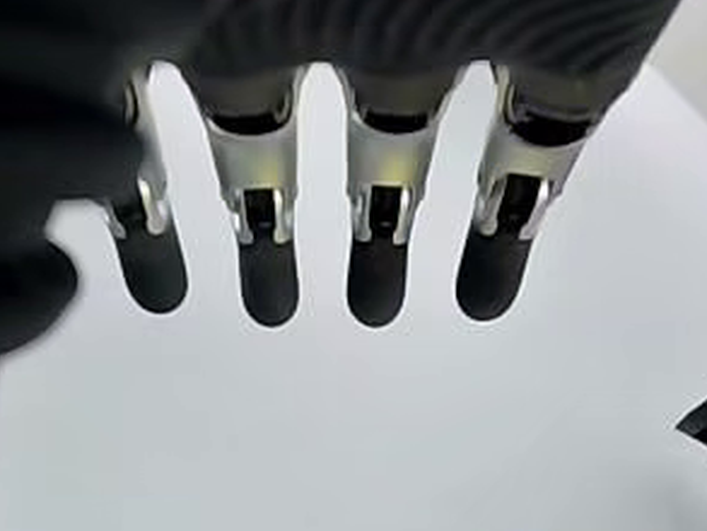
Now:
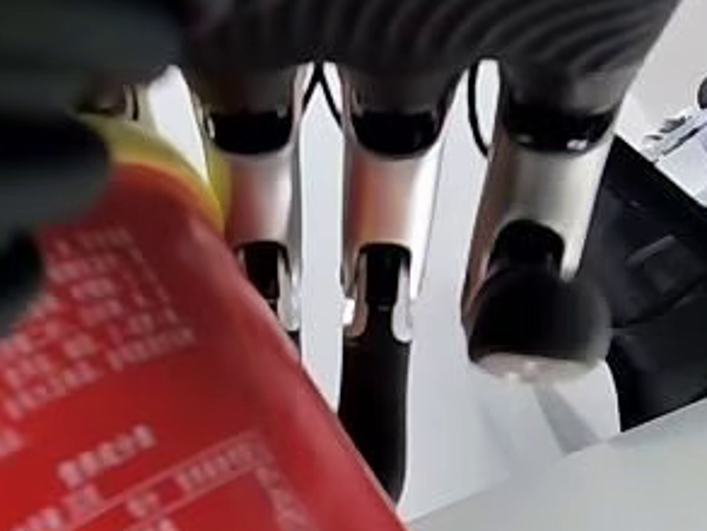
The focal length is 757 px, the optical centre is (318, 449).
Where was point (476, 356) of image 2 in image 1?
moved
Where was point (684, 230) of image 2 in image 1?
out of view
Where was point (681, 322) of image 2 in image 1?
out of view
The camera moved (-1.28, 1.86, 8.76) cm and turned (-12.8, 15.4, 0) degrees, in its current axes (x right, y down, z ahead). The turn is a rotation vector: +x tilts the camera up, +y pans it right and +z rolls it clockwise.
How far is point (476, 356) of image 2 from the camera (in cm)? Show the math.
In image 1: it moved, so can't triangulate
Estimated depth ≈ 11.5 cm
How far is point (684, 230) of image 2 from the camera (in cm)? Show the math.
In image 1: out of view, so can't triangulate
Estimated depth ≈ 99.6 cm
